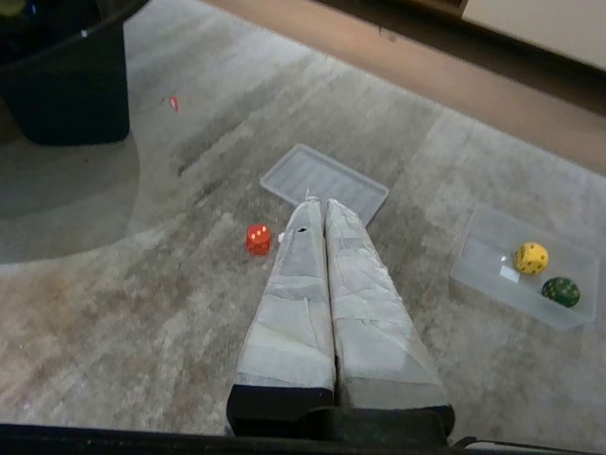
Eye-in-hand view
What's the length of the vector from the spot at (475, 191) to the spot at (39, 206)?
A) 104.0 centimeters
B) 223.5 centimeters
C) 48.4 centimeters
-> A
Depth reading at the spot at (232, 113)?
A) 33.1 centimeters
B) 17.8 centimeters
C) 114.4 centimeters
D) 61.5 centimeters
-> C
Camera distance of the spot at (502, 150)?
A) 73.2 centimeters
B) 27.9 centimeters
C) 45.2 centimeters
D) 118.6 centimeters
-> D
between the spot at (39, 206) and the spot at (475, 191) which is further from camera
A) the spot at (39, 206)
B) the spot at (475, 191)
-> B
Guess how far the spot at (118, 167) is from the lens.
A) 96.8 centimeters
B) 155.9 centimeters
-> A
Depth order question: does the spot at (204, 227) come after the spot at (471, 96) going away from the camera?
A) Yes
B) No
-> B
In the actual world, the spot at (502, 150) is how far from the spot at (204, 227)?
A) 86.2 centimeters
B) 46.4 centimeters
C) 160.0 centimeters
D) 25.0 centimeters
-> A
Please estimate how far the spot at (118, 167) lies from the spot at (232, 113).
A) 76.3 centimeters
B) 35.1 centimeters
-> B
